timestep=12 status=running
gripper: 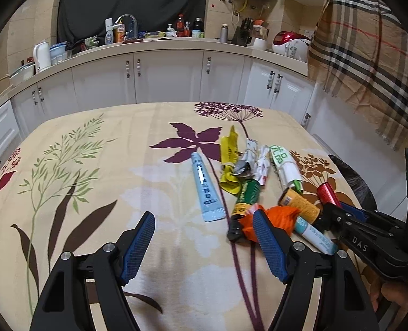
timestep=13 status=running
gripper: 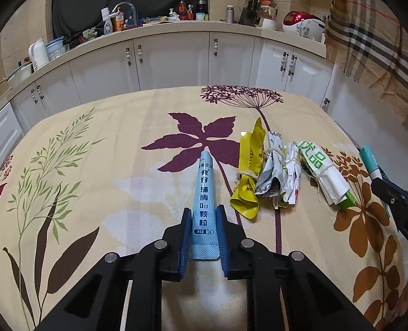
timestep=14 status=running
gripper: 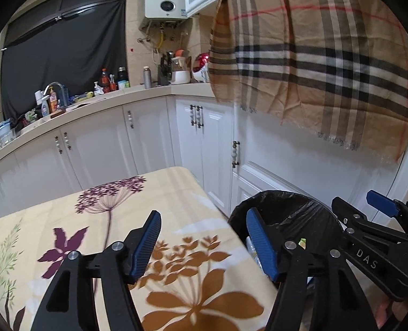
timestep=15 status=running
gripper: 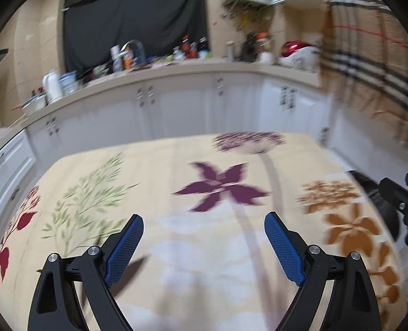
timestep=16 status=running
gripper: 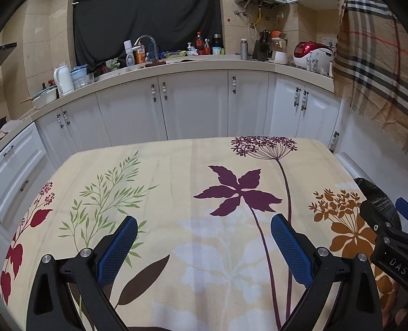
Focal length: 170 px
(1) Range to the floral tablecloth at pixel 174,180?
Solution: I'd estimate 28.9 cm.
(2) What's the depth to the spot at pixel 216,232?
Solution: 20.3 cm, roughly.
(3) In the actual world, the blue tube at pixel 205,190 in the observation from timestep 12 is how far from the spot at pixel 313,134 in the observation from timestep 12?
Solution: Straight line: 68.1 cm.
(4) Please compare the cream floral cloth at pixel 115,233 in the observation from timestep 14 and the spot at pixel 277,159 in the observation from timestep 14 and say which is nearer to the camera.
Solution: That's the cream floral cloth at pixel 115,233 in the observation from timestep 14.
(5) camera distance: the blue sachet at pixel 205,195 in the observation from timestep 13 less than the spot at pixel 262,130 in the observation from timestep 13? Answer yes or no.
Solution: Yes
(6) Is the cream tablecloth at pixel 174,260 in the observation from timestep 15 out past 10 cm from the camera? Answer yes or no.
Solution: Yes
